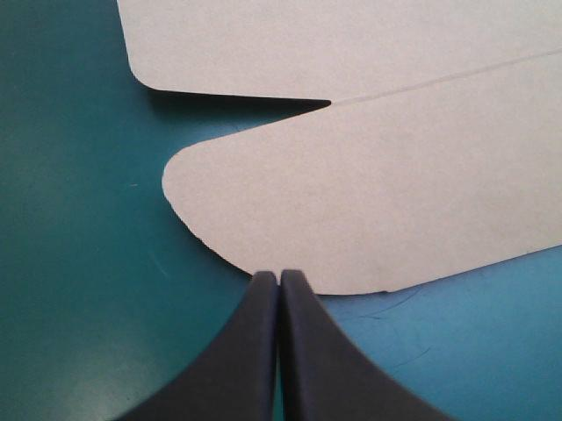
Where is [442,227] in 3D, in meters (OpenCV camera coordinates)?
(0.081, 0.019, 0.216)

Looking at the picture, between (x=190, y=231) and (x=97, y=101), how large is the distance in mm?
92

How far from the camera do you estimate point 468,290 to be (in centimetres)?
20.8

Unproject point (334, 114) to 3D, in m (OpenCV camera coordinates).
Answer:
(0.030, -0.041, 0.234)

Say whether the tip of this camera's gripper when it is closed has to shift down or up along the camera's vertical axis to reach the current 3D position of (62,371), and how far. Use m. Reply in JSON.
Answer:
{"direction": "down", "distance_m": 0.052}

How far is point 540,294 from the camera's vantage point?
20.7 cm

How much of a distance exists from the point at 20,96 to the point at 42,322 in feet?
0.406

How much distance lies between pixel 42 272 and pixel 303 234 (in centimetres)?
12.9

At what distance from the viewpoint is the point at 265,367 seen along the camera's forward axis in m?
0.073

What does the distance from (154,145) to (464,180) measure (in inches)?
6.38

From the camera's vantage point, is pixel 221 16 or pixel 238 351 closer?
pixel 238 351

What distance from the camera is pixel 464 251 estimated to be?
213 mm

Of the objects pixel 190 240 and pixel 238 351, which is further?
pixel 190 240

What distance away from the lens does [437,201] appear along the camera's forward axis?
0.721 ft

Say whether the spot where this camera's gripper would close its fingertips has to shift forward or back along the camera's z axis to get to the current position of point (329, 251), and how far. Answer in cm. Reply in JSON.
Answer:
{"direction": "forward", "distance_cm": 9.3}

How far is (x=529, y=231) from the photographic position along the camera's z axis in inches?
8.45

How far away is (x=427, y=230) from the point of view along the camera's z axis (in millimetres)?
216

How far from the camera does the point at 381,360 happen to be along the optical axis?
20.1 cm

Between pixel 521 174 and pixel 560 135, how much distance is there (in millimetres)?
32

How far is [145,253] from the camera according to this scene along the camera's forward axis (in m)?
0.216

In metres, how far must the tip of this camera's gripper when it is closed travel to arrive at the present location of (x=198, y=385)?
0.055

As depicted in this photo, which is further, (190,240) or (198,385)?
(190,240)

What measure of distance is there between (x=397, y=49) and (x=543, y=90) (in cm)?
8.0

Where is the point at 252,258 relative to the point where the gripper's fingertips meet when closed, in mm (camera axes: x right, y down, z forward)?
(-14, 2, 92)

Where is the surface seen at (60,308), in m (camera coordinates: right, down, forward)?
(-0.104, 0.057, 0.209)
